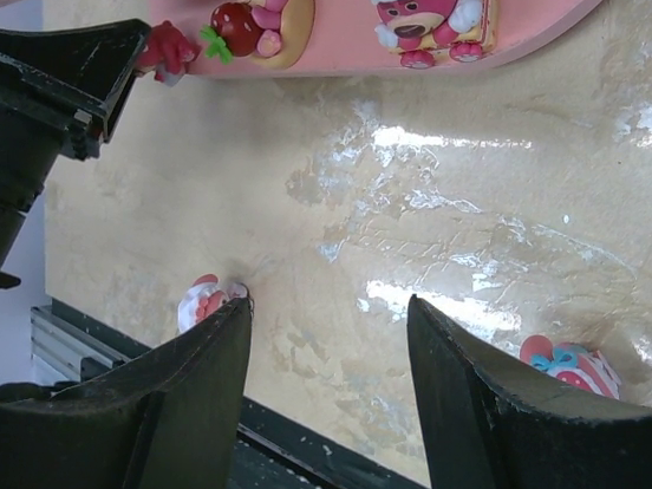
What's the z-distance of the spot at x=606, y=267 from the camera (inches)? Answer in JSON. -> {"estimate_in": 8.7}
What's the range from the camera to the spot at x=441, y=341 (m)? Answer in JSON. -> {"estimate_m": 0.102}
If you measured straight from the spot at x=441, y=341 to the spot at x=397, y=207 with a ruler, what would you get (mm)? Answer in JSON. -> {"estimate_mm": 200}
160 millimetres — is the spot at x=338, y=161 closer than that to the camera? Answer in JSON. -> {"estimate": false}
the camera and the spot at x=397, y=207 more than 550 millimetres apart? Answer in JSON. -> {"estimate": false}
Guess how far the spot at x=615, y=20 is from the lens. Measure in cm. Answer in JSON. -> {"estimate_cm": 21.4}
